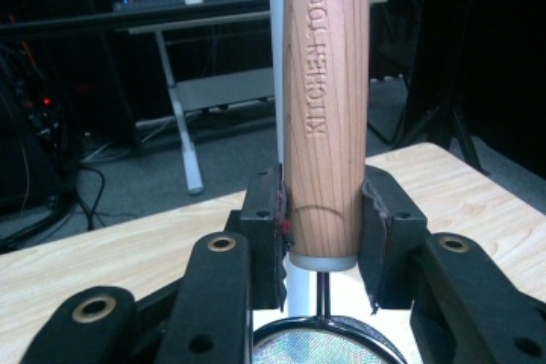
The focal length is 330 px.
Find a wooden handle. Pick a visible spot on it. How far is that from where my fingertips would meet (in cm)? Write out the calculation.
Where the fingertips would meet: at (316, 204), depth ≈ 11.4 cm
Wooden handle: at (325, 23), depth ≈ 8.7 cm
Forward = object depth − fingertip depth = 8.7 − 11.4 = -2.7 cm
Right of the fingertips ≈ 0.0 cm
Down from the fingertips ≈ -5.0 cm
Distance = √(forward² + right² + down²) = √((-2.7)² + 0.0² + (-5.0)²) = 5.7 cm
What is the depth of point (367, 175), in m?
0.101
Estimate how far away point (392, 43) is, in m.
1.957
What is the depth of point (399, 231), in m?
0.075
